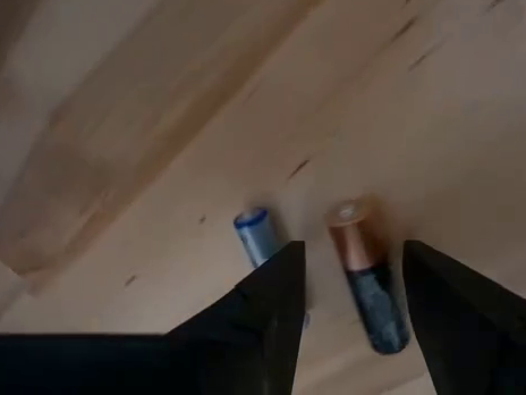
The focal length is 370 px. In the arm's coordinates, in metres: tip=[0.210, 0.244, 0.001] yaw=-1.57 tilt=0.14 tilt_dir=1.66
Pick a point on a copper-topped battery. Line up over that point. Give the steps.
Copper-topped battery: at (362, 248)
Going straight down, the gripper lands at: (351, 258)
Gap right in the image ≈ 0.003 m
Gap up in the image ≈ 0.005 m
Image right, in the arm's axes = (cos(yaw), sin(yaw)) = (cos(-1.57), sin(-1.57)) = (0.001, -1.000)
Image up, in the arm's axes = (-sin(yaw), cos(yaw)) = (1.000, 0.001)
Move = gap right × image right + gap up × image up = 0.003 × (0.001, -1.000) + 0.005 × (1.000, 0.001) = (0.005, -0.003) m
Goal = tip + move = (0.210, 0.244) + (0.005, -0.003) = (0.215, 0.241) m
Distance to move = √(0.005² + (-0.003)²) = 0.006 m
Lined up already (within 0.02 m)? 0.006 < 0.02, so yes
